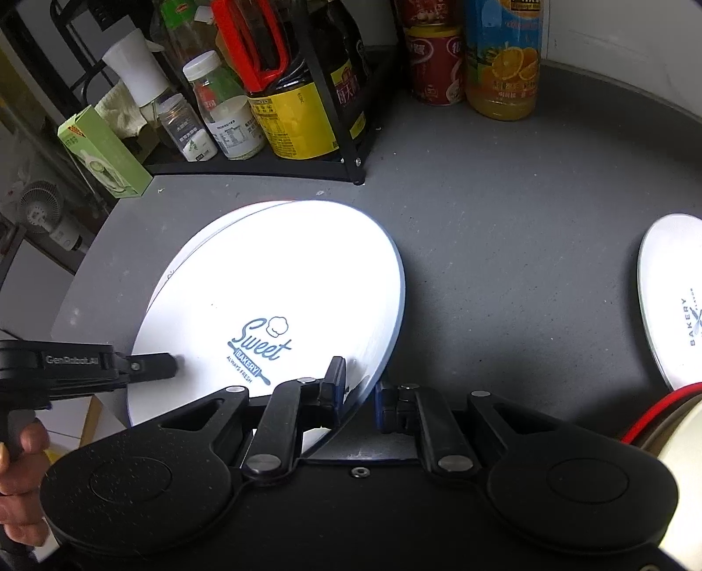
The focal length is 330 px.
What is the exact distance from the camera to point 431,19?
0.742ft

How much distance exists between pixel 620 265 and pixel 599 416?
11.8 cm

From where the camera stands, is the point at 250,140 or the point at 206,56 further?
the point at 250,140

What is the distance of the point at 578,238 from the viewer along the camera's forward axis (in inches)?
8.34

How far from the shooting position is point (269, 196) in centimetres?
30.2

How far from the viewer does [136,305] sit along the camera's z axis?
11.10 inches

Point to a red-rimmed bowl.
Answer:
[671, 430]

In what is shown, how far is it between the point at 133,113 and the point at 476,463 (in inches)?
22.38

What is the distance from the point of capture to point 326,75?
0.610 ft

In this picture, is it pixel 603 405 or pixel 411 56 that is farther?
pixel 411 56

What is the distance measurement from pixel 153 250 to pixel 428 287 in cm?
30.0

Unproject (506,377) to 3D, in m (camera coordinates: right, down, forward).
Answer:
(0.090, 0.055, 0.183)

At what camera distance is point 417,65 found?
0.917 ft

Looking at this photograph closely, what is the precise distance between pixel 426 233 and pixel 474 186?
2.57 inches

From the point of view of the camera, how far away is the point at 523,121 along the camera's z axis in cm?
28.1

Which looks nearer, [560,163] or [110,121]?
[560,163]

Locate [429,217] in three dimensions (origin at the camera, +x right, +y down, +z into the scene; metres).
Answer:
(0.054, -0.057, 0.249)

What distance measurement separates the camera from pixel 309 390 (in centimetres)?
10.0
